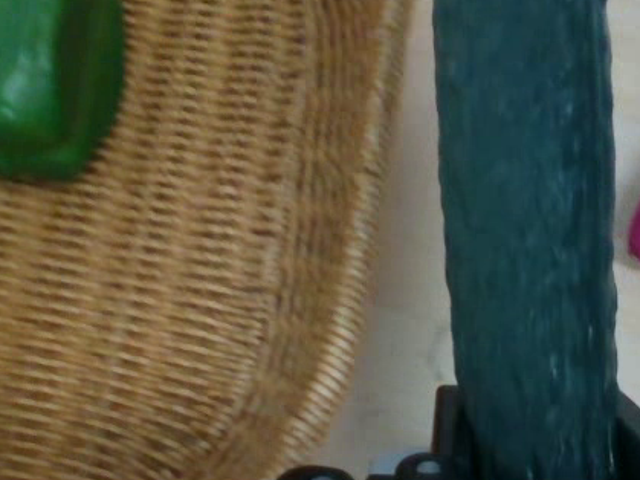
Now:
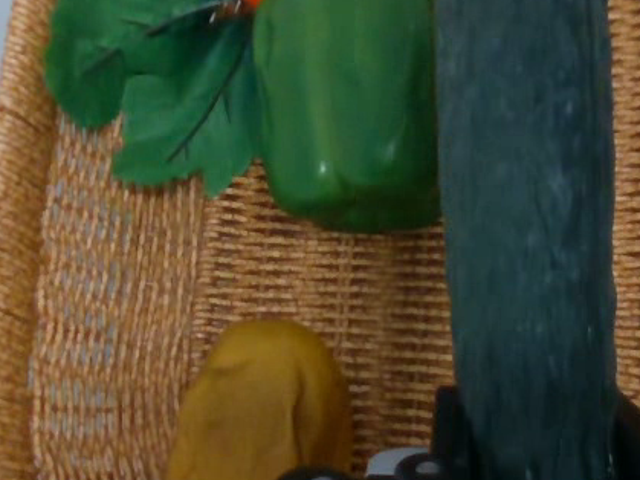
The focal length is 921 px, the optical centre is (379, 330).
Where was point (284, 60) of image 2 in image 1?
out of view
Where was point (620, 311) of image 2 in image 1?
[237, 281]
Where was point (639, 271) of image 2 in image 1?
[258, 248]
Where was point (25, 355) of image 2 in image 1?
out of view
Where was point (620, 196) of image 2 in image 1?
[253, 178]
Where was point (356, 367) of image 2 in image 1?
out of view
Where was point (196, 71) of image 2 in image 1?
out of view
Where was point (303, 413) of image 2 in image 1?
out of view
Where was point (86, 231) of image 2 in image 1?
out of view
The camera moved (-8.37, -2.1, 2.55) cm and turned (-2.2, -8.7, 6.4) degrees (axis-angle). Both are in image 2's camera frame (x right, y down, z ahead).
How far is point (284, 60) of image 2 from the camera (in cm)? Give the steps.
In image 1: out of view, so can't triangulate
Depth ≈ 29.3 cm
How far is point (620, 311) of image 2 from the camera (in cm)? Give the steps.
In image 1: (237, 281)
Lens distortion: small
With the camera's turn undone = (237, 281) rotated by (2.2, 8.7, -6.4) degrees = (371, 254)
Parallax in x = 371 - 620 = -249 px
Pixels from centre = 371 - 379 = -8 px
Depth = (focal length * move right - pixels from centre * move ahead) / parallax = (921 * (-8.37) - (-8) * 2.55) / (-249) = (-7708.77 - (-20.4)) / (-249) = -7688.37 / (-249) = 30.9 cm
